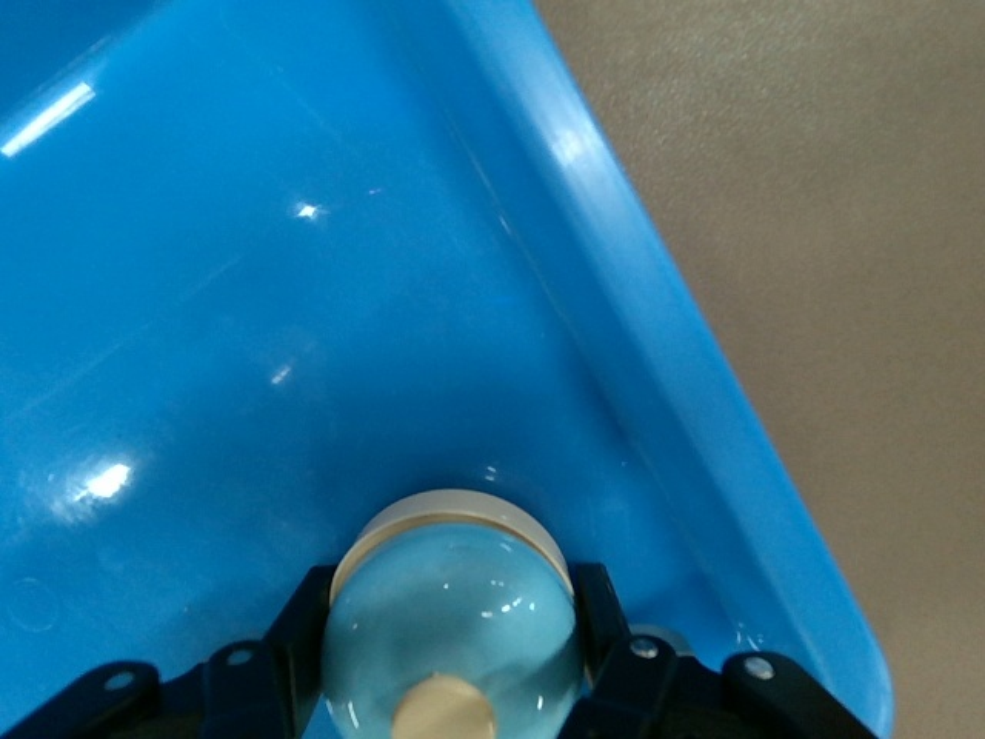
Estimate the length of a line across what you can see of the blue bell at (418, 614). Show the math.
Physical span ≈ 5.3 cm
Endpoints: (328, 614), (576, 614)
Span in pixels = 576 - 328 = 248 px
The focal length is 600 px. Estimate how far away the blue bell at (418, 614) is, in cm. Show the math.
Depth = focal length × physical span / span in pixels = 600 × 5.3 / 248 = 12.8 cm
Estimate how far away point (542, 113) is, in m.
0.113
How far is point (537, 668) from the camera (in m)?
0.119
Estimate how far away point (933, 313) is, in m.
0.144
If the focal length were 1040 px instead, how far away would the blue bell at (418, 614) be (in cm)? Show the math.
Depth = focal length × physical span / span in pixels = 1040 × 5.3 / 248 = 22.2 cm
